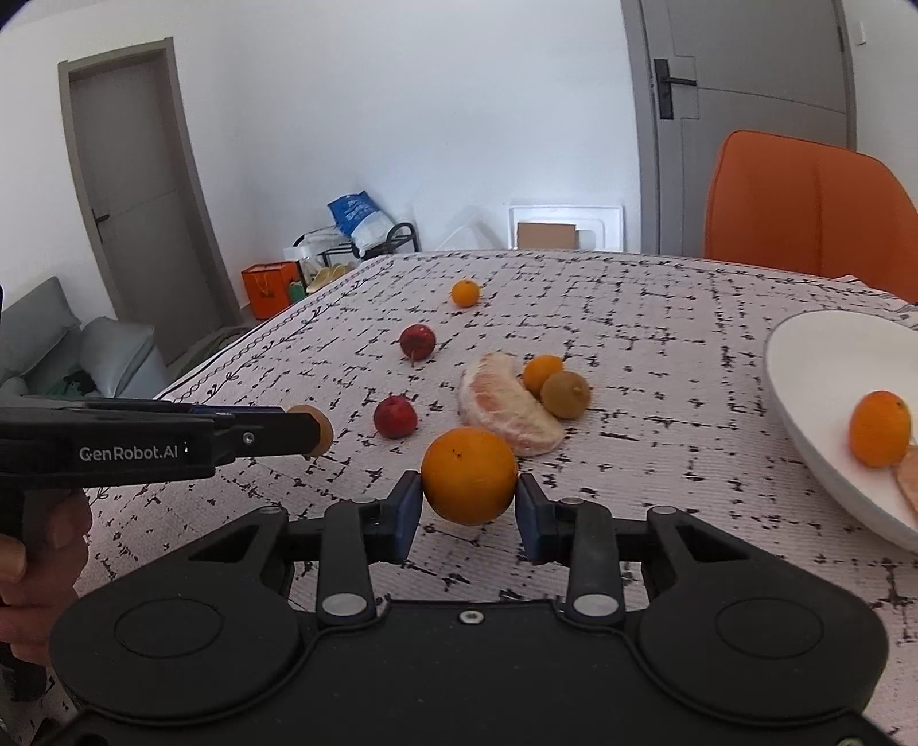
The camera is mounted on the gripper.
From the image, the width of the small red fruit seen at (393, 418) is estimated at 0.9 inches.
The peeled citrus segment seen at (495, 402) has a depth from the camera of 8.9 inches.
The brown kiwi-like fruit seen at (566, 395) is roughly 1.1 inches across.
